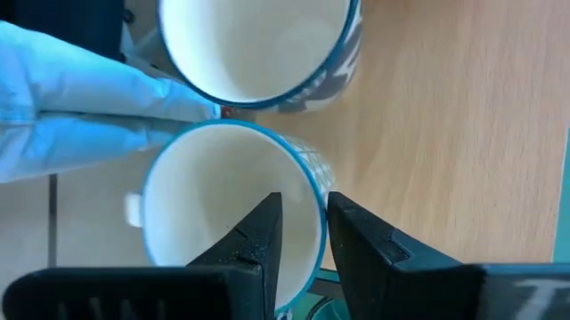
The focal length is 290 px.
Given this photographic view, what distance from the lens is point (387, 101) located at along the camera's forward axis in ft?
0.62

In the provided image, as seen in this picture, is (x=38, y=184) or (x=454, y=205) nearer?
(x=454, y=205)

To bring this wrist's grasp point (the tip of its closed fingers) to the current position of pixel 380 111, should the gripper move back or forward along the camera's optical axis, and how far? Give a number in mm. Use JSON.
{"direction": "forward", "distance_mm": 83}

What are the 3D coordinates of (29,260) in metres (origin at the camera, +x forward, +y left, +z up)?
(1.136, 1.009, -0.394)

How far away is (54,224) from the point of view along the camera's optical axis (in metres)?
1.28

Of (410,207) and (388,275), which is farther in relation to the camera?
(410,207)

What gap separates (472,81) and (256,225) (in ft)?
0.56

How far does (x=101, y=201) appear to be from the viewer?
120.3 cm

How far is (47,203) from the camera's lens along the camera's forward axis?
1.23 metres

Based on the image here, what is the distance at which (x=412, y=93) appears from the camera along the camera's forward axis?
0.18 m

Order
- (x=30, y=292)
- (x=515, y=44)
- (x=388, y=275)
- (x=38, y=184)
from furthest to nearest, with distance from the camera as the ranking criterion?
(x=38, y=184) → (x=515, y=44) → (x=388, y=275) → (x=30, y=292)

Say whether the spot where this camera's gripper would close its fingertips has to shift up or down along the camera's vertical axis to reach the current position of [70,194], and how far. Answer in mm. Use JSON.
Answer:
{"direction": "down", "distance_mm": 128}

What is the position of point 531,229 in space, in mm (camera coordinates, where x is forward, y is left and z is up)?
(170, -146, -41)

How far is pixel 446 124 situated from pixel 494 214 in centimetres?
6.2

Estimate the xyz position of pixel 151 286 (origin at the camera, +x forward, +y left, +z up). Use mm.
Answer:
(34, 16, -15)

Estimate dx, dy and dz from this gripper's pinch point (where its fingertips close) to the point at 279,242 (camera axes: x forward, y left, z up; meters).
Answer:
(-0.023, 0.012, -0.006)

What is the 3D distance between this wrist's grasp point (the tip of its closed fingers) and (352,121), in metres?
0.11

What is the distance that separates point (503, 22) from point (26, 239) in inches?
61.42

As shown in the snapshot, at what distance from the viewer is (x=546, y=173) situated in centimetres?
16.7

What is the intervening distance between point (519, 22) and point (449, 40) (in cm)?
3.7

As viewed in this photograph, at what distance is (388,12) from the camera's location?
0.614 ft

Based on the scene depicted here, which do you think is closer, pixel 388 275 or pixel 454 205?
pixel 388 275

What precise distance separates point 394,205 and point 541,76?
0.367ft

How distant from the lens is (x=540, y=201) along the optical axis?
16.9 cm

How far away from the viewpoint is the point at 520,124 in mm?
169

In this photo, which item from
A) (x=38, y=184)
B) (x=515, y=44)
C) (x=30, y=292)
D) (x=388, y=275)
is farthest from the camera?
(x=38, y=184)

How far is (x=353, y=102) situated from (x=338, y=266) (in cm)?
12.7
